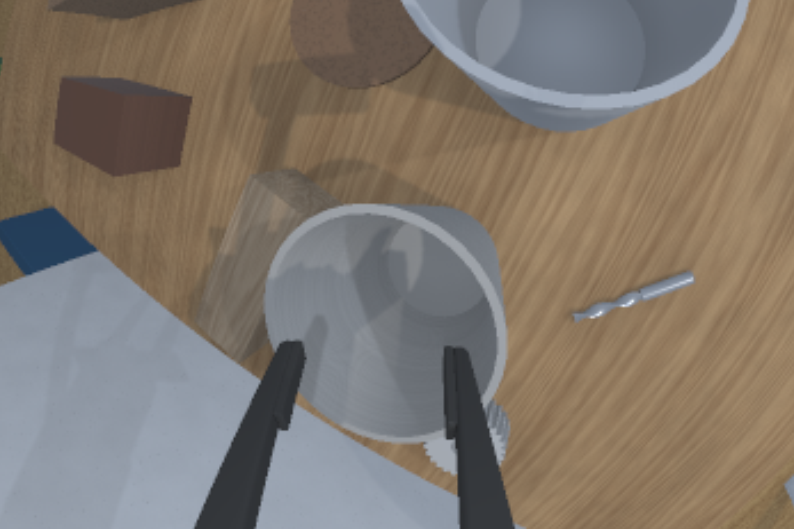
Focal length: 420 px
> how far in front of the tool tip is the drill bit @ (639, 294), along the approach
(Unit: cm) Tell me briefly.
Looks like 7.3 cm.
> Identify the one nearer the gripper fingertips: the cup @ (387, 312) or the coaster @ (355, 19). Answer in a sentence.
The cup is the closer one.
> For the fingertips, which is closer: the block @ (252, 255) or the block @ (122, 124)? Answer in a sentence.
The answer is the block @ (252, 255).
